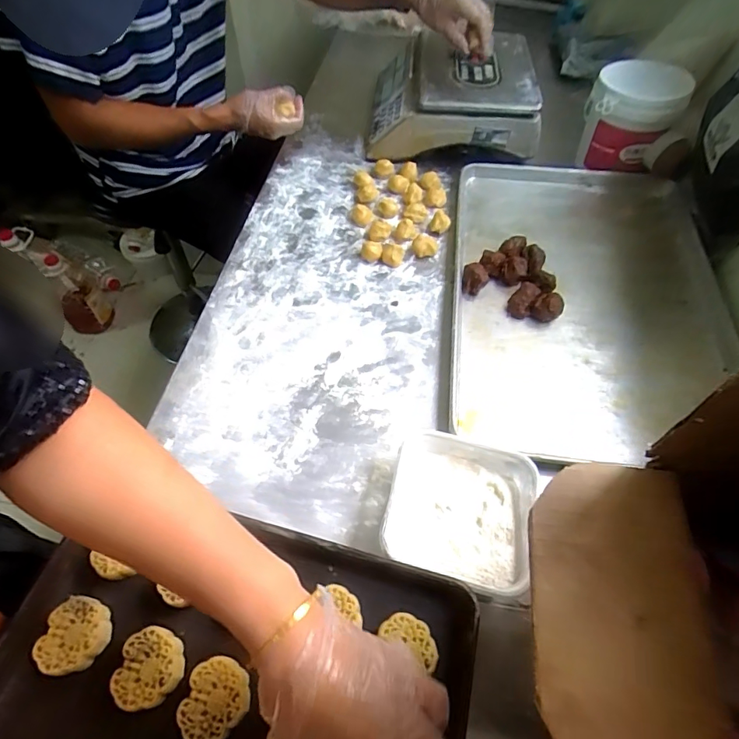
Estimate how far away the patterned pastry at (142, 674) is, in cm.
41.3
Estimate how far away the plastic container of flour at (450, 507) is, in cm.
53.0
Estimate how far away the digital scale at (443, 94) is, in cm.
96.8
